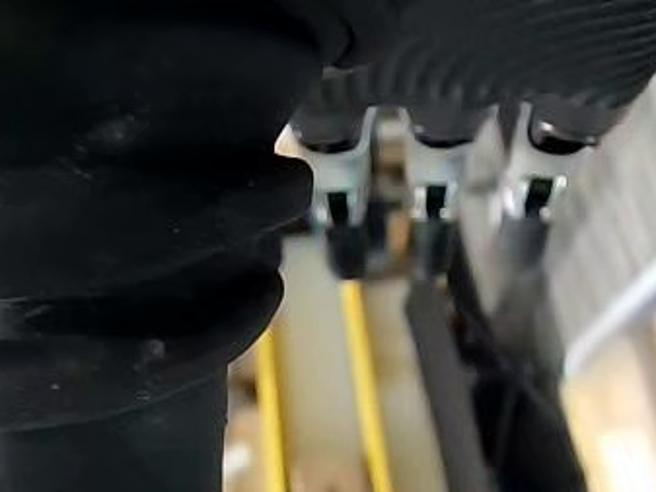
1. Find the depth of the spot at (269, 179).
about 6.4 cm
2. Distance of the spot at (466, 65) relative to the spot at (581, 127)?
about 3.3 cm
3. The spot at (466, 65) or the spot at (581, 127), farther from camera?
the spot at (581, 127)
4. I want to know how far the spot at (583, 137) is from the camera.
about 11.4 cm
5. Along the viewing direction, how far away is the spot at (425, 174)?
about 15.7 cm
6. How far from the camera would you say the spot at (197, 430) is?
about 6.7 cm
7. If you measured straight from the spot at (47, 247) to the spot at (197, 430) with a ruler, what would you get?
about 2.9 cm
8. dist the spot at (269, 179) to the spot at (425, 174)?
about 9.8 cm
